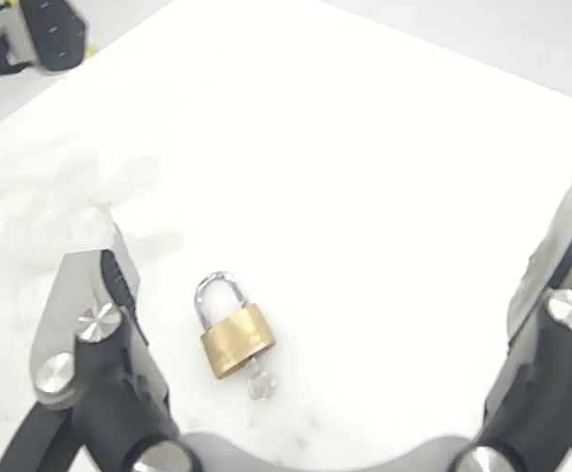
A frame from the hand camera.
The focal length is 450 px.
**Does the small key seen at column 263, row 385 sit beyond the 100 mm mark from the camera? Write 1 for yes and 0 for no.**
1

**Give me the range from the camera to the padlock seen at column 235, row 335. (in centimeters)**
32.1 cm

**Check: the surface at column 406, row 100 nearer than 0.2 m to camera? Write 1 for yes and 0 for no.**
0

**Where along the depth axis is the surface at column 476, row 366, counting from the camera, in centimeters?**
29.0 cm

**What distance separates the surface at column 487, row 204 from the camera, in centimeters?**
34.4 cm

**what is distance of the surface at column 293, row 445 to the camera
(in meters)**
0.292 m

